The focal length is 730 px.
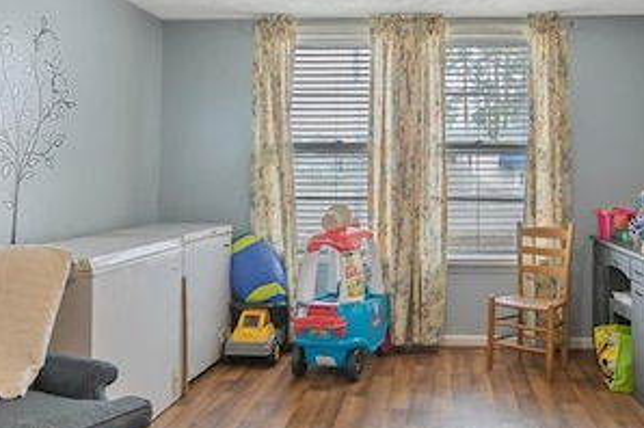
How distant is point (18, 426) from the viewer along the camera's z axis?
7.64ft

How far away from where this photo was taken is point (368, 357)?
17.4 feet

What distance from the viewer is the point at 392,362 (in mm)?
5213

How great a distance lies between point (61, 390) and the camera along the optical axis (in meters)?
2.78

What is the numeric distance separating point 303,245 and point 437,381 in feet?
5.01

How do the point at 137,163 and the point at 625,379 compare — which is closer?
the point at 625,379

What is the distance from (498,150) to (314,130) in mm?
1416

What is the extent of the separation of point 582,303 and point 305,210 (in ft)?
7.21

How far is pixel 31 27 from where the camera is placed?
394 centimetres

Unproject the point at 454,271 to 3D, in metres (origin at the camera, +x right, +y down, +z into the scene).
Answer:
(1.01, 0.43, 5.48)

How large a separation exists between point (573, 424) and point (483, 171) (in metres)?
2.19

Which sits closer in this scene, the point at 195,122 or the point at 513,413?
the point at 513,413

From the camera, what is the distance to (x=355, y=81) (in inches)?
217

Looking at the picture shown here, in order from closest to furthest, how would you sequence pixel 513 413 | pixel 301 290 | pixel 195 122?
pixel 513 413
pixel 301 290
pixel 195 122

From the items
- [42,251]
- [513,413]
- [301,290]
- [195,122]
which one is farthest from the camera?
[195,122]

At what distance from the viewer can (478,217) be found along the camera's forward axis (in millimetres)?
5516

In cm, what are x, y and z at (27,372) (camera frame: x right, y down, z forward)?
(-104, 56, 269)

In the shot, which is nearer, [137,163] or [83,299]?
[83,299]

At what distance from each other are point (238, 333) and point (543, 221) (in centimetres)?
234

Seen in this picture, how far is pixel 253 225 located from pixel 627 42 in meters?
3.11

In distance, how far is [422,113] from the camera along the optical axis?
17.4 ft

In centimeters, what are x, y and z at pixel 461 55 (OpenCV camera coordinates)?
(106, -121, 540)

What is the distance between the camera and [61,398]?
2681 mm
